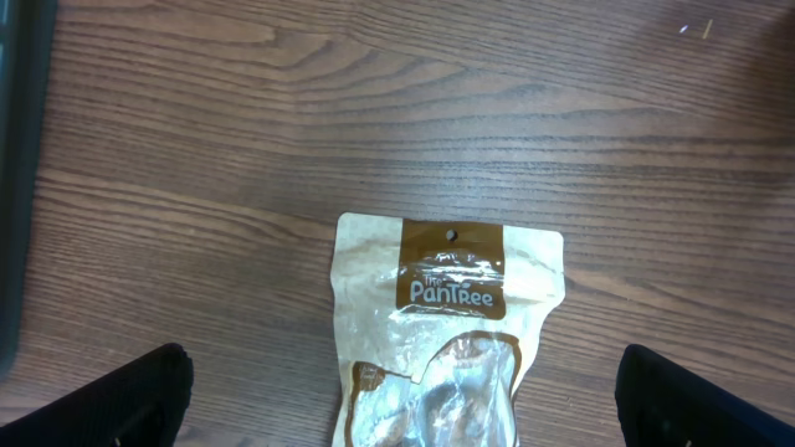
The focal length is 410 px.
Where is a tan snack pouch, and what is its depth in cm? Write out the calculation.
Position in the image: (449, 286)
Edge pixels: (334, 330), (539, 330)
Span in the image = 539 - 334 = 205 px
True span ≈ 14.0 cm
Depth = focal length × true span / span in the image = 410 × 14.0 / 205 = 28.0 cm
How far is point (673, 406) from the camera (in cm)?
7.0
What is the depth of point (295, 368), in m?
0.282
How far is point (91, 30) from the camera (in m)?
0.264
